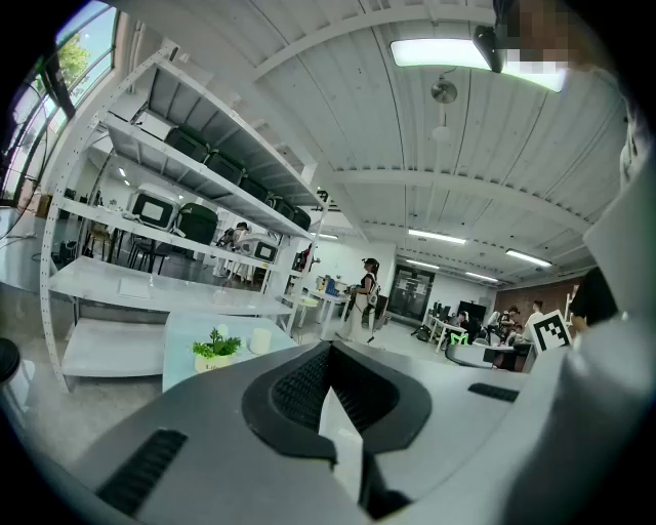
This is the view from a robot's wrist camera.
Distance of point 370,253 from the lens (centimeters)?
508
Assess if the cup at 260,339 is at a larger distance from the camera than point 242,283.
no
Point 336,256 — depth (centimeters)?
554
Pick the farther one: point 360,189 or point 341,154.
point 360,189
